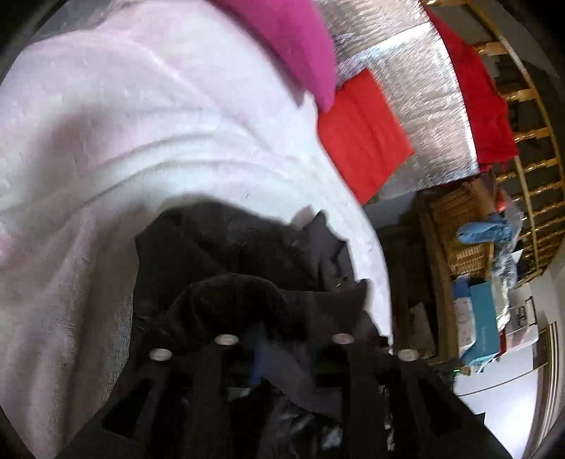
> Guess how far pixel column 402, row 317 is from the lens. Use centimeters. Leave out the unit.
86.0
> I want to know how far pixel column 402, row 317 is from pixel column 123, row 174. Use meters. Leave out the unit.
1.083
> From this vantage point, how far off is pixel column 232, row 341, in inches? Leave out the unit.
3.0
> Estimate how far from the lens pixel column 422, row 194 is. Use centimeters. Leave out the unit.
86.0
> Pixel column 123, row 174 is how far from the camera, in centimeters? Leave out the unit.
12.7
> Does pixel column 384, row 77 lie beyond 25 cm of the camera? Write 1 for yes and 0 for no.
1
